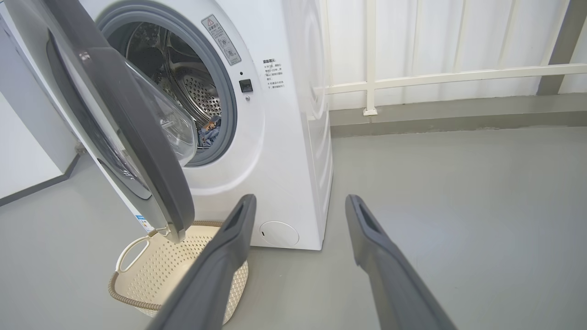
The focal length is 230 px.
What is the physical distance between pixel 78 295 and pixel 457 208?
111.2 cm

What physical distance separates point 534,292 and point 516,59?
1063 millimetres

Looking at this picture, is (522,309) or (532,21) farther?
(532,21)

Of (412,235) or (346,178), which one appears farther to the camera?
(346,178)

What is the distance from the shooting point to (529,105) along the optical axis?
100.6 cm

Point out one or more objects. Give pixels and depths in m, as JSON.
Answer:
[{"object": "white railing", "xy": [413, 77], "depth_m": 1.074}, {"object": "round filter cap", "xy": [279, 233], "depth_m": 0.569}, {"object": "washing machine", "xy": [284, 137], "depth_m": 0.421}, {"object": "cream basket", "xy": [133, 293], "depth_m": 0.509}]

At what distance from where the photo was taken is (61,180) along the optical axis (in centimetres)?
129.8

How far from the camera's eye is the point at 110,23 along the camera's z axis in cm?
37.7

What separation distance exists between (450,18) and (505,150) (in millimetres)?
602

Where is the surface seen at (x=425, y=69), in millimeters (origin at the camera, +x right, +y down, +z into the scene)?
(629, -451, 1076)

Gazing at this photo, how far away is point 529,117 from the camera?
38.05 inches

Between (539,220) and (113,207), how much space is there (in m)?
1.475

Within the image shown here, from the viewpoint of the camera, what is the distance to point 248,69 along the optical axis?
0.382 m

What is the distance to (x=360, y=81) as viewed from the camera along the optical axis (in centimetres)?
110.0

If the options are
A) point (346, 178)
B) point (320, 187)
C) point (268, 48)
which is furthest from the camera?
point (346, 178)

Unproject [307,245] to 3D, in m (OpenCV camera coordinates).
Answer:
(0.034, 0.208, 0.573)

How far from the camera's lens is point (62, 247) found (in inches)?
31.16

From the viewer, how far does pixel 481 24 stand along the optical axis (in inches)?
37.11
